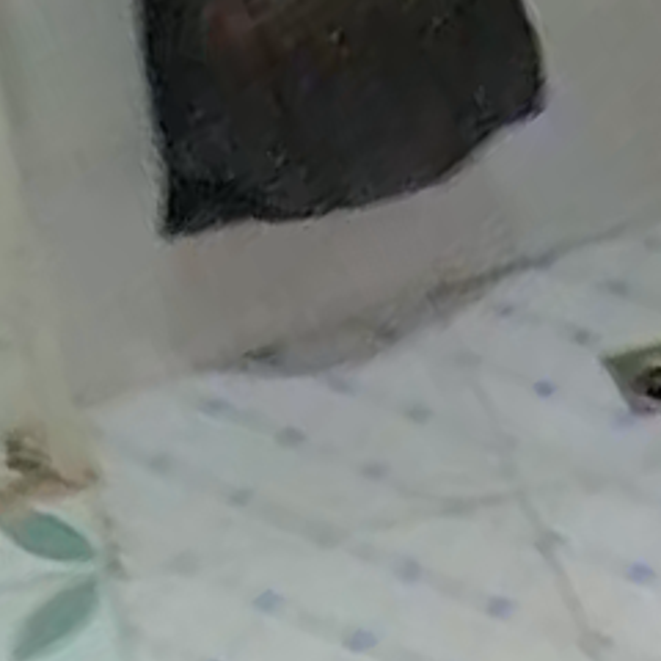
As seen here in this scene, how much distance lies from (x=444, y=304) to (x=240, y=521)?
25.7 centimetres

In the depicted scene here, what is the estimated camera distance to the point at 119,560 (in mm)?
1132

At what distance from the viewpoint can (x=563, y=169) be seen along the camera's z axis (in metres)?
1.391

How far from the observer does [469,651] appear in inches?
42.08

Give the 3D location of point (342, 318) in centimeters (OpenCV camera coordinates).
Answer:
(1.0, -1.0, 128.7)

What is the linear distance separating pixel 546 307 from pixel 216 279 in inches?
10.83

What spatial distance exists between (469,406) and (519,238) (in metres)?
0.176

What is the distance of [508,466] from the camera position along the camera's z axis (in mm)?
1203

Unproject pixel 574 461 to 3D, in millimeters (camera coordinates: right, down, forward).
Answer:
(181, 97, 1202)

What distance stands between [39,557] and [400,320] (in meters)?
0.342

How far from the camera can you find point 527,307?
1.333 metres

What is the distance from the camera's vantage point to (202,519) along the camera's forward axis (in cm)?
117.0

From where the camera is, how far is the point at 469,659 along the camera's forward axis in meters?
1.064

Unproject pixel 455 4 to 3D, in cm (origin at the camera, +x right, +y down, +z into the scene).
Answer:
(7.9, -20.3, 102.6)

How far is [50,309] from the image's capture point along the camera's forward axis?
1.110 meters

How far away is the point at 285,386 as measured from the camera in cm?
127.2
